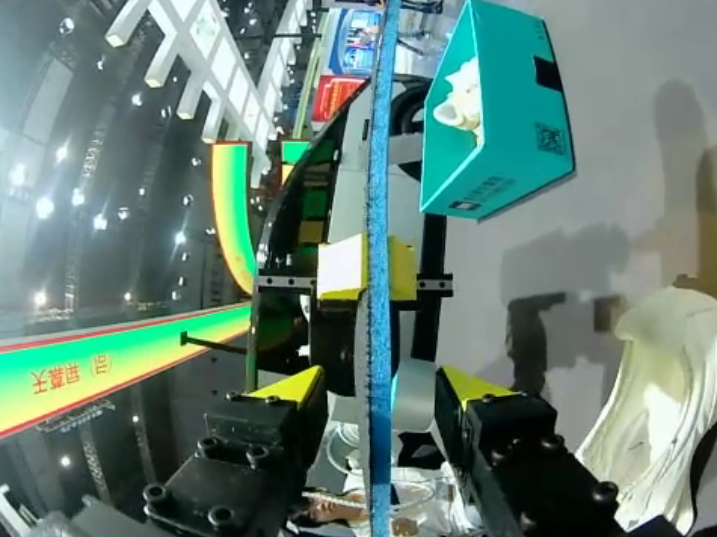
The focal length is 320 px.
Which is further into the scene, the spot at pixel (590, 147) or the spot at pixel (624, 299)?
I'd go with the spot at pixel (590, 147).
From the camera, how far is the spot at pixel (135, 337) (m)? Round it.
Depth: 4.7 m.
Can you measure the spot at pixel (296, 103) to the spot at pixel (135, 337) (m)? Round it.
Looks like 6.0 m.
